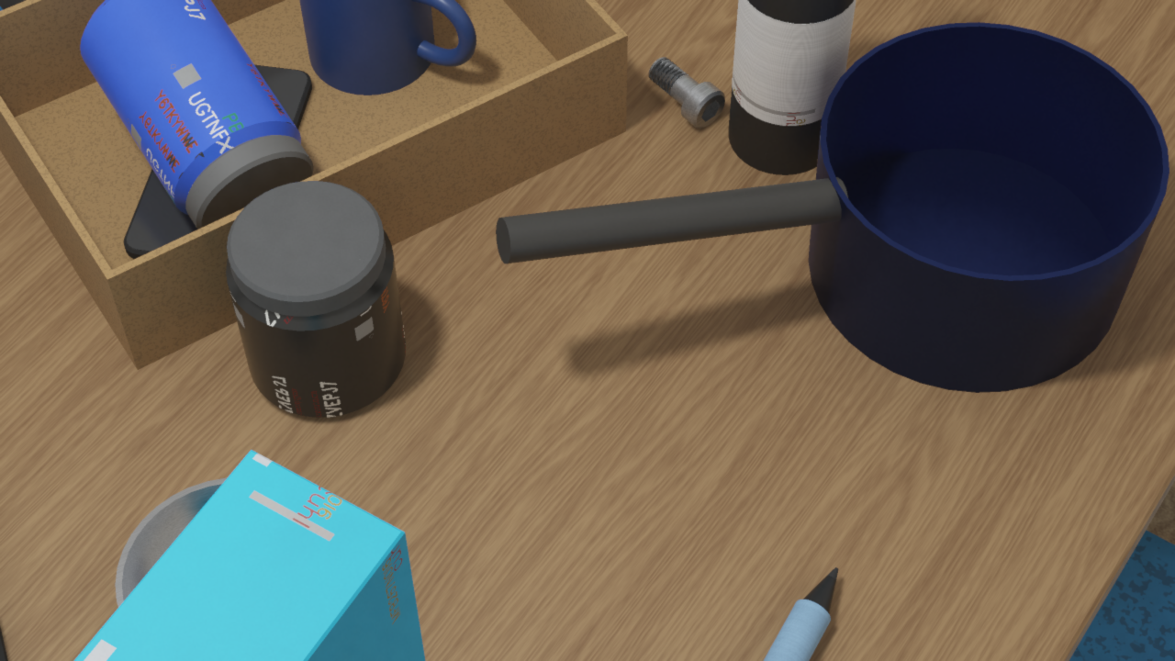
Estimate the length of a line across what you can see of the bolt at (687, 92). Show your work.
Real size ≈ 4.7 cm
Opposite edges: (652, 64), (717, 116)
Apparent size = √((717 - 652)² + (116 - 64)²) = 83 px
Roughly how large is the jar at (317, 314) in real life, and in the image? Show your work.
Real size ≈ 11.8 cm
Opposite edges: (296, 183), (334, 416)
Apparent size = √((334 - 296)² + (416 - 183)²) = 236 px
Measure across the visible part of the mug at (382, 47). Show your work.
Real size ≈ 9.8 cm
Opposite edges: (307, 47), (475, 47)
Apparent size = 475 - 307 = 168 px
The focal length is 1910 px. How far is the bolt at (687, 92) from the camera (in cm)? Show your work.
Depth = focal length · real size / apparent size = 1910 · 4.7 / 83 = 108.2 cm
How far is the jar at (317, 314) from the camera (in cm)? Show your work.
Depth = focal length · real size / apparent size = 1910 · 11.8 / 236 = 95.5 cm
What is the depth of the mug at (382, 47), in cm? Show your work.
Depth = focal length · real size / apparent size = 1910 · 9.8 / 168 = 111.4 cm
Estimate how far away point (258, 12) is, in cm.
112.9
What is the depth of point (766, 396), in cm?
96.7
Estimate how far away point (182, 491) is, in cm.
90.7
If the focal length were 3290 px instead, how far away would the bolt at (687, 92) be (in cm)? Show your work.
Depth = focal length · real size / apparent size = 3290 · 4.7 / 83 = 186.3 cm
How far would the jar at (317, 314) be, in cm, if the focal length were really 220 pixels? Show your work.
Depth = focal length · real size / apparent size = 220 · 11.8 / 236 = 11.0 cm
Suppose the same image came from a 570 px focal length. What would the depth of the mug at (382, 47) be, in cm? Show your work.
Depth = focal length · real size / apparent size = 570 · 9.8 / 168 = 33.2 cm
